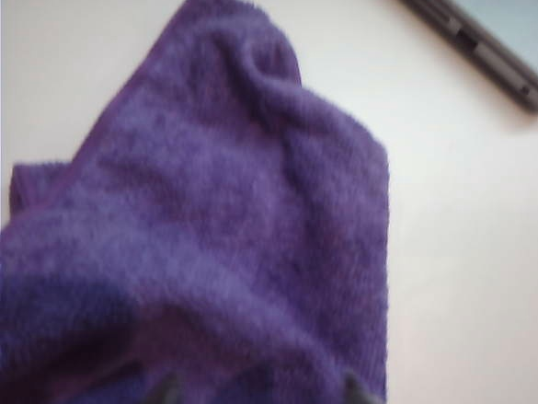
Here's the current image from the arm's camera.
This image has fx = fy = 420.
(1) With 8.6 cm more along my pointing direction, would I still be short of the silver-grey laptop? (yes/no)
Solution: yes
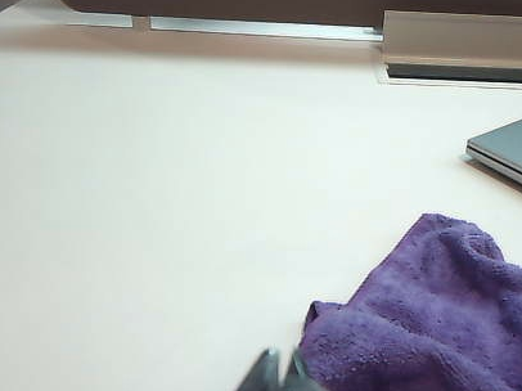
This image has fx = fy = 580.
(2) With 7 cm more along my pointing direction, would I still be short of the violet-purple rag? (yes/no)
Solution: yes
